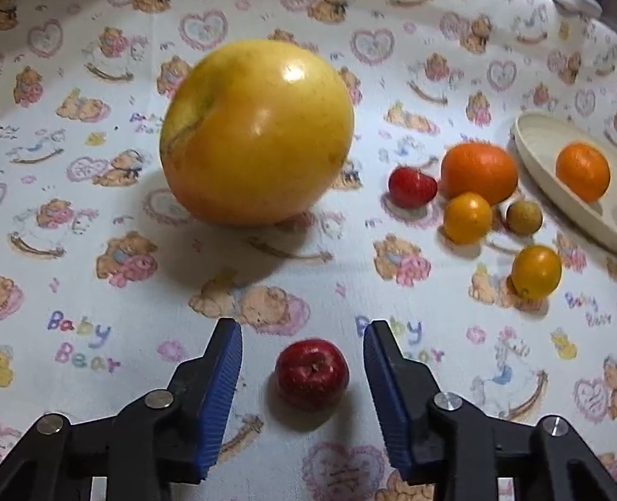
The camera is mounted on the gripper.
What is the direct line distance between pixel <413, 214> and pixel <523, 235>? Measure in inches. 3.0 inches
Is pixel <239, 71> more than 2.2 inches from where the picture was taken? Yes
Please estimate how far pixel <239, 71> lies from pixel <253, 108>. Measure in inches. 0.7 inches
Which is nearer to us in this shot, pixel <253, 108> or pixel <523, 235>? Pixel <253, 108>
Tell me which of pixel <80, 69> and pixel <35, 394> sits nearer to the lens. Pixel <35, 394>
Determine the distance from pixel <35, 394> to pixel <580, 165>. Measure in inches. 13.9 inches
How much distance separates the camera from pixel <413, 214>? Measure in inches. 8.2 inches
